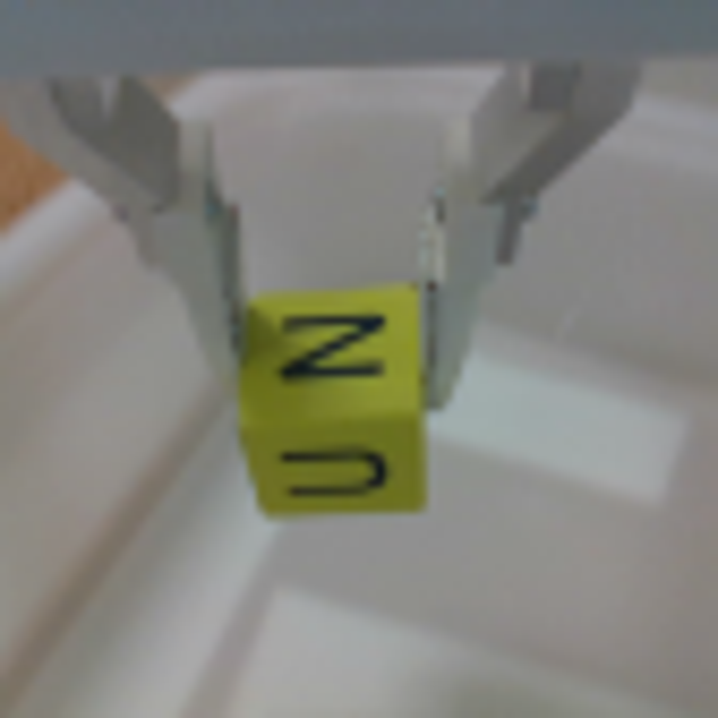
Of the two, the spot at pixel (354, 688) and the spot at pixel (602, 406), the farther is the spot at pixel (602, 406).
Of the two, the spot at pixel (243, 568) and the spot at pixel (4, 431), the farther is the spot at pixel (243, 568).
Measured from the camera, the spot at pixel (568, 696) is 25.6 cm away.
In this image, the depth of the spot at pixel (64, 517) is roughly 26.0 cm.
